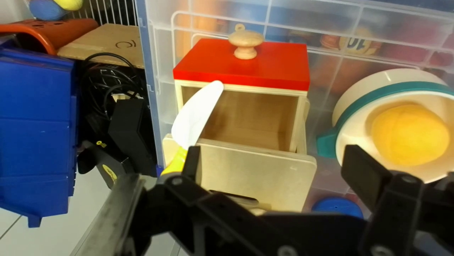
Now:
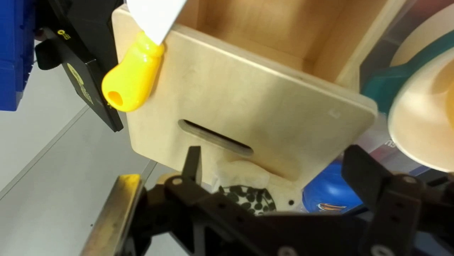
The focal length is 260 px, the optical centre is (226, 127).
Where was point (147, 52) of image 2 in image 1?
[184, 156]
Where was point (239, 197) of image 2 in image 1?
hidden
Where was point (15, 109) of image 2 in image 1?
[66, 212]
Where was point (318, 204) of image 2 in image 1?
hidden
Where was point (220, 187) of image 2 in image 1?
hidden
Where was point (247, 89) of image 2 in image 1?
[243, 164]
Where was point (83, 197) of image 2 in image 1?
out of view
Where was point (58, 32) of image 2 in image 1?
[96, 143]
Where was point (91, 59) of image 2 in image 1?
[125, 158]
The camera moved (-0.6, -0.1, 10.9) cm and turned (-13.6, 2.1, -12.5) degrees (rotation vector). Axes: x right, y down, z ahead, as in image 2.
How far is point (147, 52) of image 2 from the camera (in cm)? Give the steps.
In image 1: (184, 156)
Lens distortion: small
Corrected for the turn = (184, 156) rotated by (13.6, -2.1, 12.5) degrees = (175, 83)
Shift in y = 83 - 52 = 31 px
Pixels from centre = 83 - 127 = -44 px
Depth = (focal length * move down - pixels from centre * move ahead) / shift = (260 * (-0.1) - (-44) * 10.9) / 31 = (-26 - (-479.6)) / 31 = 453.6 / 31 = 14.6 cm
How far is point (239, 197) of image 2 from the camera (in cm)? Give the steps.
In image 1: hidden, so can't triangulate
Estimated depth ≈ 17.4 cm
